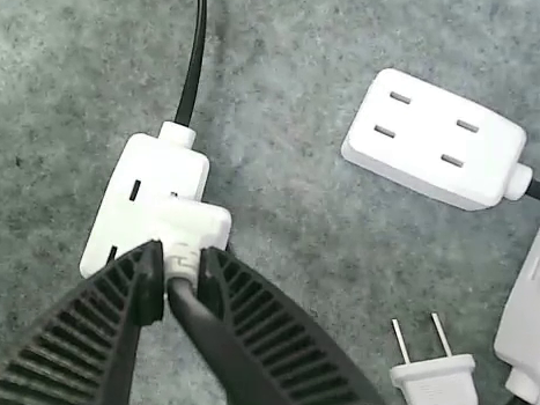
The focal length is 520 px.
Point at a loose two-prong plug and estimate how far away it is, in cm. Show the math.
Pixel: (433, 383)
Edges: (391, 378), (472, 370)
Size in the image = sqrt((472 - 391)**2 + (378 - 370)**2) = 81 px
True size ~ 2.3 cm
Depth = focal length * true size / size in the image = 520 * 2.3 / 81 = 14.8 cm
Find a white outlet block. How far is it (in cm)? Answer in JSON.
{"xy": [140, 203], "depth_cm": 15.6}
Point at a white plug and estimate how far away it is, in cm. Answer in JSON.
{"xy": [193, 227], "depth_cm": 14.7}
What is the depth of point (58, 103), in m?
0.193
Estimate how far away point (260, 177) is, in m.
0.182
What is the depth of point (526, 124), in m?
0.178
